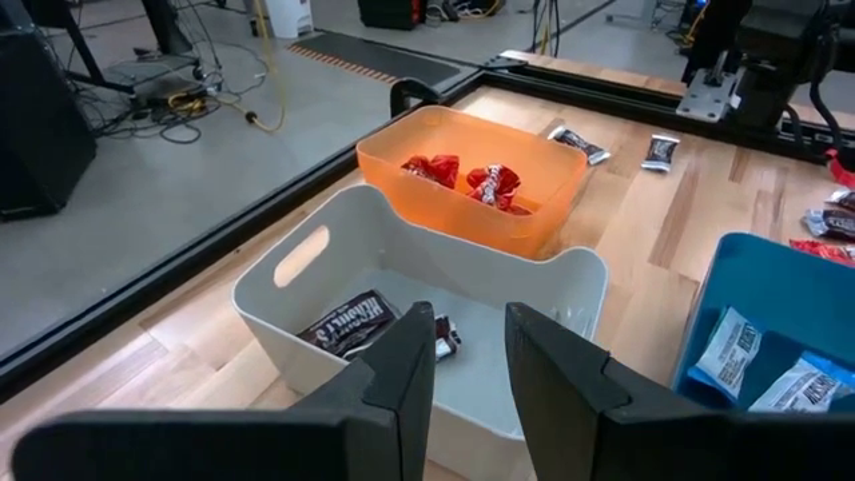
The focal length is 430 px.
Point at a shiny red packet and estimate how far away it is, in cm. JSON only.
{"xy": [437, 169], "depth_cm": 43.6}
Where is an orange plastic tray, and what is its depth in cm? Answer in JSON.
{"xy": [437, 131], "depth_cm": 47.3}
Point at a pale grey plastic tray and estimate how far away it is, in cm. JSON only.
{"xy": [354, 251], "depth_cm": 33.8}
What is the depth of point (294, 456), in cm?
3.6
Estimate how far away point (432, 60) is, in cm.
329.7
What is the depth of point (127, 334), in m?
0.319
